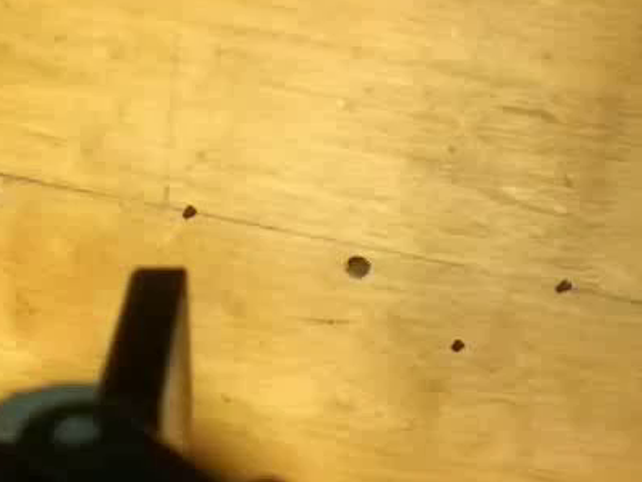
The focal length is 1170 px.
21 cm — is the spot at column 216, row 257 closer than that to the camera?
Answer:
no
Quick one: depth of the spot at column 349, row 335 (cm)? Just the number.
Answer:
46.0
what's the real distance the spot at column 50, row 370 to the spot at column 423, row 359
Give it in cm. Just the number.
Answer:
16.3
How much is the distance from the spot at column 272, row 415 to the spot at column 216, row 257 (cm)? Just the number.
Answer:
7.0
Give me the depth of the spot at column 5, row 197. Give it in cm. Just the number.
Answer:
48.2
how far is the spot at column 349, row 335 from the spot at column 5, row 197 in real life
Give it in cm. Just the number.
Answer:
15.3
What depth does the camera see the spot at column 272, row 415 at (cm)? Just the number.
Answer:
48.0
